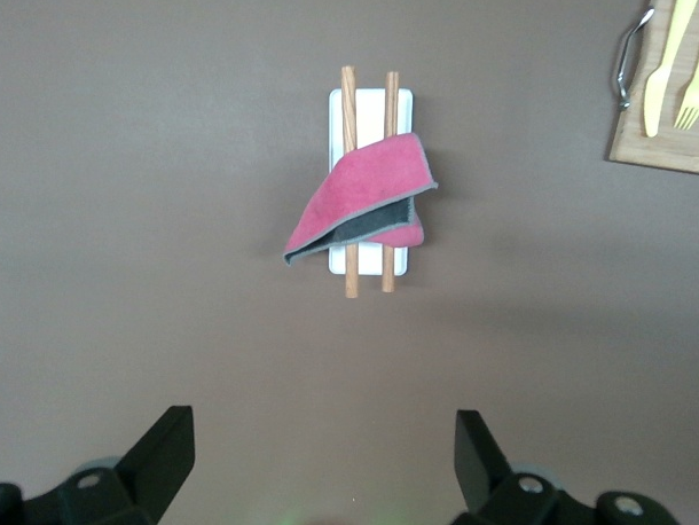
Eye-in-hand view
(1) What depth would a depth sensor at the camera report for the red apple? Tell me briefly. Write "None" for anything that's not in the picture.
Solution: None
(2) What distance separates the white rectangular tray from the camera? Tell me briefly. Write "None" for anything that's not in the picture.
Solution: 562 millimetres, roughly.
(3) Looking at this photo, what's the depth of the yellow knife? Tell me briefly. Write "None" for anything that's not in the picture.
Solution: Looks like 527 millimetres.
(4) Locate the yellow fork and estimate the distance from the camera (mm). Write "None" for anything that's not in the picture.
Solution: (x=697, y=87), 525 millimetres
